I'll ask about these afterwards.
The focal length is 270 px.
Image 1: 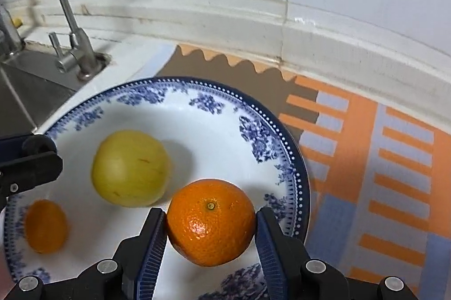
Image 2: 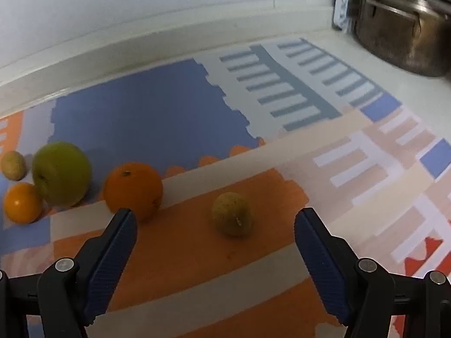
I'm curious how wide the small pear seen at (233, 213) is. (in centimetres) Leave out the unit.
2.5

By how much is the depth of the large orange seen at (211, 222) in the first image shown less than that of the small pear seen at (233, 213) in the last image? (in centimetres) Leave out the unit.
5.1

